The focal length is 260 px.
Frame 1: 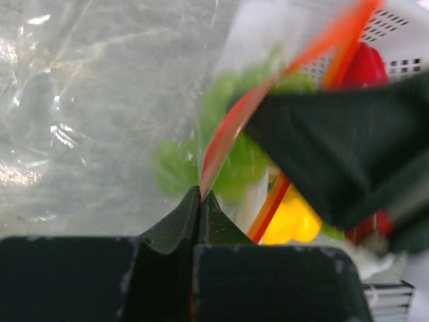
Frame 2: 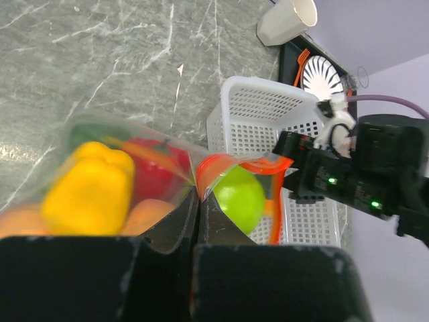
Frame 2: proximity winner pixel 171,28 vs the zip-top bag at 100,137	The zip-top bag at 100,137
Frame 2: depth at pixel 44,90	0.341 m
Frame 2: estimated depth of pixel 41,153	0.331 m
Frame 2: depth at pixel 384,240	0.717 m
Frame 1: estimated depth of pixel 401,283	0.619 m
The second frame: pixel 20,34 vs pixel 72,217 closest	Pixel 72,217
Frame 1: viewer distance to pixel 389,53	0.372 m
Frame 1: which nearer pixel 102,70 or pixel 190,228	Pixel 190,228
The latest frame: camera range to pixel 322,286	0.030 m
